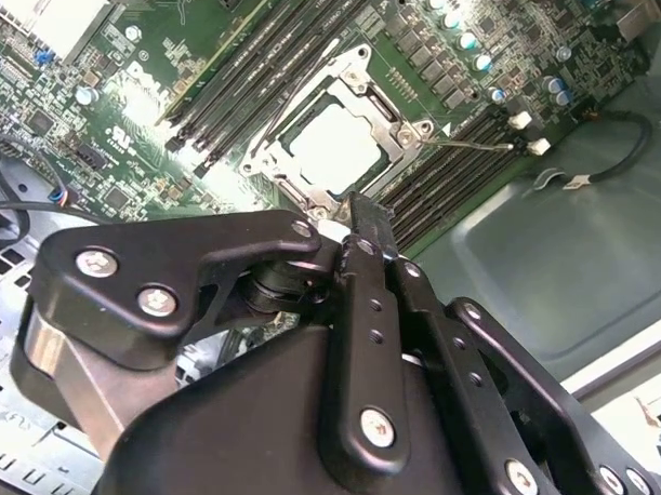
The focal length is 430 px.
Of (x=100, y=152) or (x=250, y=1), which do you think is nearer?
(x=250, y=1)

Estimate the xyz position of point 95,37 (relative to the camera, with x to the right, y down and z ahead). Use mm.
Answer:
(-129, -116, 232)

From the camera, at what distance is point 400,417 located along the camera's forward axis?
0.221ft

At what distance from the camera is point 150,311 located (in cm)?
6.8

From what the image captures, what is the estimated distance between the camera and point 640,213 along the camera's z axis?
0.19 meters

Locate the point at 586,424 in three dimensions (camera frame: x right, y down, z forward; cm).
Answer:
(5.5, 3.8, 9.1)

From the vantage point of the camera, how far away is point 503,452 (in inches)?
2.72

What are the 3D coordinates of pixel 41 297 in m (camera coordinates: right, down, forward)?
(-0.046, 0.008, 0.068)

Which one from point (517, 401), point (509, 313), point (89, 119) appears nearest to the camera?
point (517, 401)

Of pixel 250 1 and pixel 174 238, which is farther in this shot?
pixel 250 1

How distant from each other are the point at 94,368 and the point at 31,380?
2.2cm

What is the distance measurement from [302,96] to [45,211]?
0.632 ft

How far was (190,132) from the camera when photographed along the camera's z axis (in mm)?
250

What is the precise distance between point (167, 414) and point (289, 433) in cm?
1.8

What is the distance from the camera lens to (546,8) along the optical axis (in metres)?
0.23

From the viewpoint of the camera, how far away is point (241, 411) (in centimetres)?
6.4

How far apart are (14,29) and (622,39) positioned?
33.2 centimetres

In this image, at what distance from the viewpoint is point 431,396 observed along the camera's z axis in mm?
85

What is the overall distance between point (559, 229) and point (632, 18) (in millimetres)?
111

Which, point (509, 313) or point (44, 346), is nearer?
point (44, 346)

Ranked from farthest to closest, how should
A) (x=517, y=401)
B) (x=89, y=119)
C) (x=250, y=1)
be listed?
(x=89, y=119), (x=250, y=1), (x=517, y=401)

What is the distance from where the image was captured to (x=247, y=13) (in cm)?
22.7

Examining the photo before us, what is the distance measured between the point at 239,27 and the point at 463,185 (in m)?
0.16
